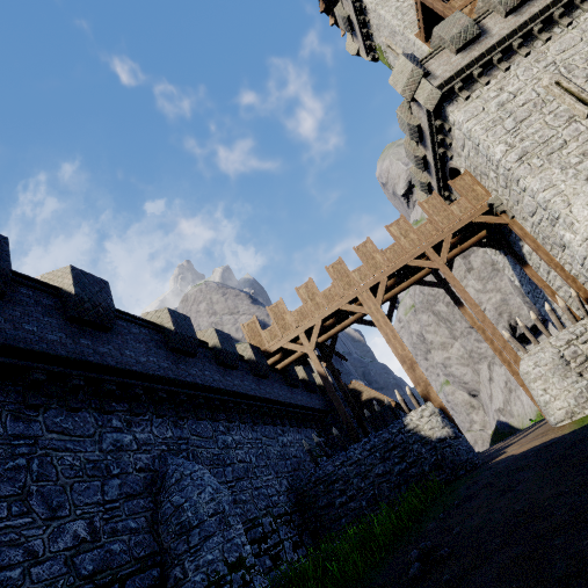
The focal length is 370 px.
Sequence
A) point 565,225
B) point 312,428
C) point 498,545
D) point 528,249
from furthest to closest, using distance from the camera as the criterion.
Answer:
point 312,428 > point 528,249 > point 565,225 > point 498,545

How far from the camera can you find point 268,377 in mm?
20180

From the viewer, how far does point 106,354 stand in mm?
11320

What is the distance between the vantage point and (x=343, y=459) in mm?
16265

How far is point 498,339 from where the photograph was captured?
52.0ft

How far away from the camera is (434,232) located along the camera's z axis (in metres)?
18.9

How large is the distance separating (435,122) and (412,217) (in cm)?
5540

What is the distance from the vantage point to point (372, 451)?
15613 millimetres

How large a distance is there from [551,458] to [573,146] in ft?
40.4

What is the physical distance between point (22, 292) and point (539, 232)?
19.1 metres

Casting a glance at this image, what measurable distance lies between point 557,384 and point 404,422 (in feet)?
20.3

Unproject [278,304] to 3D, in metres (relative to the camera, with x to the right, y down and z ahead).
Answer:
(-0.79, 0.66, 21.45)

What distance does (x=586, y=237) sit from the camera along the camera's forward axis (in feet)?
42.8

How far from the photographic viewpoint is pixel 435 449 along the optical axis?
48.0ft

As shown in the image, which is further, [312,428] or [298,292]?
[312,428]

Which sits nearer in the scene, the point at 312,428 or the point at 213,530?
the point at 213,530

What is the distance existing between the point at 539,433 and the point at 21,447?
1731 centimetres

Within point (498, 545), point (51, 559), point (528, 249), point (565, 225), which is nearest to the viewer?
point (498, 545)

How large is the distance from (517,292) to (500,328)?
14.9 feet

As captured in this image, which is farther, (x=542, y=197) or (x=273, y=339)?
(x=273, y=339)

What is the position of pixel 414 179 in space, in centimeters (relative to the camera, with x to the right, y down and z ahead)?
(836, -781, 2549)

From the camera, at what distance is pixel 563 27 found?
1640 centimetres

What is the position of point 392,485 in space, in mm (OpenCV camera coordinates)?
(4101, 7924, 14621)
